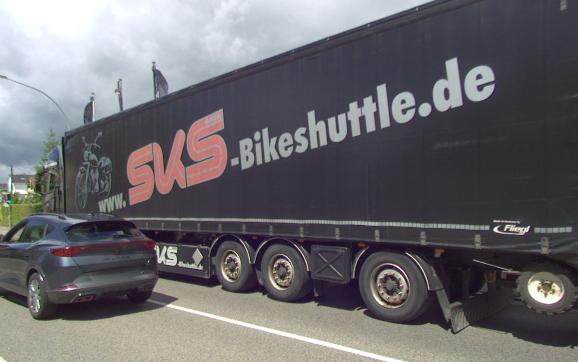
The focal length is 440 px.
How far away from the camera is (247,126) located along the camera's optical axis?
25.8 feet

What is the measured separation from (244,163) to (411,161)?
3131 mm

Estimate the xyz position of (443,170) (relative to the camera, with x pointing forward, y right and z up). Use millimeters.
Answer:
(5394, 1841, 119)

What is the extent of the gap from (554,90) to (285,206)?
12.6 feet

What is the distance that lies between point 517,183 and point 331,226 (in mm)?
2502

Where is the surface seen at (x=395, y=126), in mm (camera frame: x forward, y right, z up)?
(5822, 1372, 677)

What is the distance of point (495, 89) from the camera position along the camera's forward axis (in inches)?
201

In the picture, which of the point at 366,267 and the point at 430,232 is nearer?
the point at 430,232

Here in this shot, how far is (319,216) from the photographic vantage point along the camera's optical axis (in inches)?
260

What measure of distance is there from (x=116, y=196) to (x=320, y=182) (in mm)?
6599

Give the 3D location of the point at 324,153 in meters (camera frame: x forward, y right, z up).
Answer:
(6.62, 0.52, 0.40)

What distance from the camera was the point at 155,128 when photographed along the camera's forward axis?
9.71 meters

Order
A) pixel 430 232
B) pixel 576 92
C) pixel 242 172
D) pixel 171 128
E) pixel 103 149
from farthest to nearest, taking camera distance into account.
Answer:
pixel 103 149 > pixel 171 128 > pixel 242 172 > pixel 430 232 > pixel 576 92

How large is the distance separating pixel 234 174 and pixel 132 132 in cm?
381

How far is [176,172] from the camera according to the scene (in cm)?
915

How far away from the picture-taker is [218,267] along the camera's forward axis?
8.33 meters

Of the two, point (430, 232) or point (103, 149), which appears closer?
point (430, 232)

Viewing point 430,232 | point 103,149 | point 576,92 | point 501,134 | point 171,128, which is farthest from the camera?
point 103,149

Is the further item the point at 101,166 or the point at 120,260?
the point at 101,166

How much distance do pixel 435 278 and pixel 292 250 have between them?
2.39 metres

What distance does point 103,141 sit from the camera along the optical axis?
1154 centimetres

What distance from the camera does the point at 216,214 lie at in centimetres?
825

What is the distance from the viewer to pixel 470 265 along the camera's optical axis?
5.52 m
